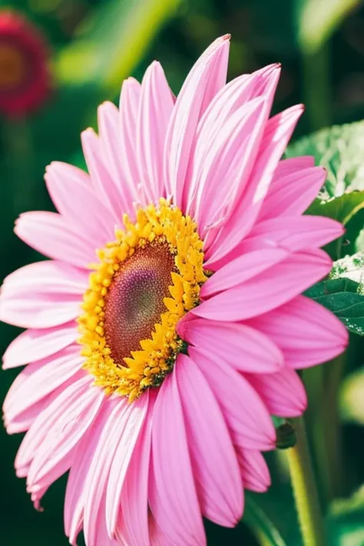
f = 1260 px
Using depth, how far is the pink petal located at (209, 448) from the flower disc florets located at (140, 300)? Answer in cm. Answer in a sentence.
The distance is about 4.0 centimetres.

Which is at less depth: the pink petal located at (209, 448) or the flower disc florets? Answer in a sentence.
The pink petal is in front.

